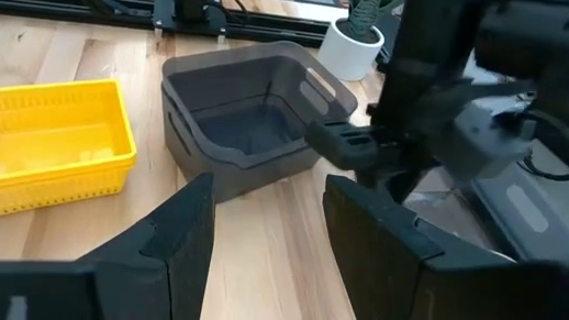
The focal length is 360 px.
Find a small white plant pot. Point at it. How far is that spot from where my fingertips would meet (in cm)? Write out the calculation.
Where the fingertips would meet: at (275, 184), depth ≈ 10.9 cm
Small white plant pot: at (346, 55), depth ≈ 58.7 cm
Forward = object depth − fingertip depth = 58.7 − 10.9 = 47.8 cm
Right of the fingertips ≈ 16.4 cm
Down from the fingertips ≈ -13.1 cm
Total distance = √(forward² + right² + down²) = √(47.8² + 16.4² + (-13.1)²) = 52.2 cm
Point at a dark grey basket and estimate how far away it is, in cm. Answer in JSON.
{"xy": [246, 95], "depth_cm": 48.6}
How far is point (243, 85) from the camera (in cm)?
46.9
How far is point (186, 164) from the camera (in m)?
0.38
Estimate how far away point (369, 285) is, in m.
0.08
